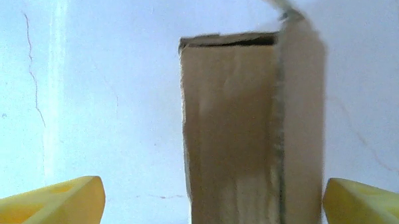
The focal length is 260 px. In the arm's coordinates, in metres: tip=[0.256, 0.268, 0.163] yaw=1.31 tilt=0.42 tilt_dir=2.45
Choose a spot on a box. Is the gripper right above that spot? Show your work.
Box: pixel (239, 150)
Spot straight below the gripper: (215, 189)
Gap right in the picture: about 0.008 m
Gap up in the picture: about 0.016 m
Picture right, in the arm's axes = (cos(yaw), sin(yaw)) = (cos(1.31), sin(1.31)) = (0.258, 0.966)
Picture up, in the arm's axes = (-sin(yaw), cos(yaw)) = (-0.966, 0.258)
Move = gap right * picture right + gap up * picture up = 0.008 * (0.258, 0.966) + 0.016 * (-0.966, 0.258) = (-0.013, 0.012) m
Goal = tip + move = (0.256, 0.268) + (-0.013, 0.012) = (0.243, 0.280) m
Distance to move = sqrt((-0.013)^2 + 0.012^2) = 0.018 m
Lined up (within 0.02 m)? 0.018 < 0.02, so yes
